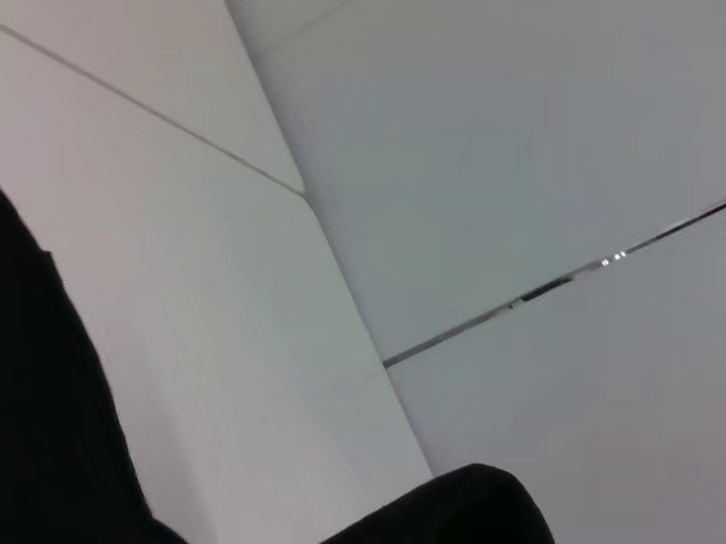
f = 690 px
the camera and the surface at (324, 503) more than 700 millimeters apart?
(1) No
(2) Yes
(1) No

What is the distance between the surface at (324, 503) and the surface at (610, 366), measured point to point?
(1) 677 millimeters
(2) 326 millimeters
(2) 326 millimeters

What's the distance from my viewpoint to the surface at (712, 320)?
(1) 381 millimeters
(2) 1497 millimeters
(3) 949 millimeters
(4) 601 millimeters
(4) 601 millimeters

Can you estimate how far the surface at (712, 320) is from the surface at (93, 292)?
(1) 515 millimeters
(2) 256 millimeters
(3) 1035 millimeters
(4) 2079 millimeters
(1) 515 millimeters

